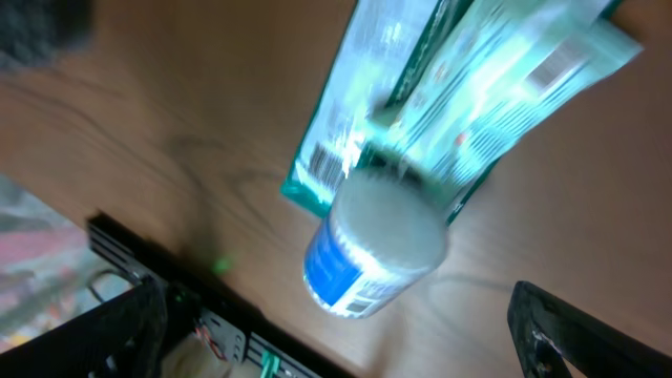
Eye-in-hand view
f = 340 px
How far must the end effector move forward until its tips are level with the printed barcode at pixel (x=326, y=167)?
About 189 millimeters along the axis.
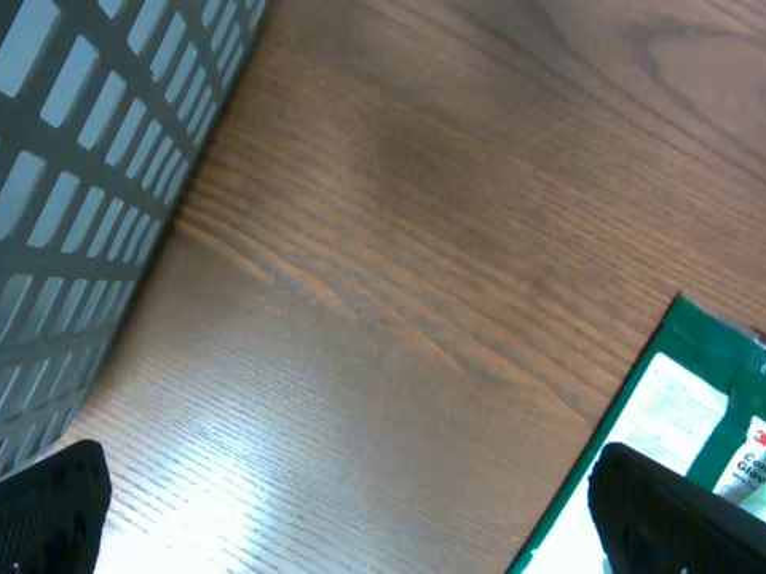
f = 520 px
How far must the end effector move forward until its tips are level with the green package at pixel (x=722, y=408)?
About 186 millimeters along the axis.
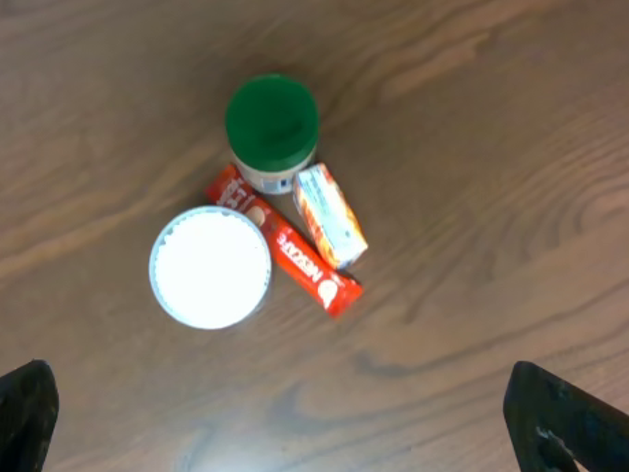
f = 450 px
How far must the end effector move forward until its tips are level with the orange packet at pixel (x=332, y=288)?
About 233 millimeters along the axis.
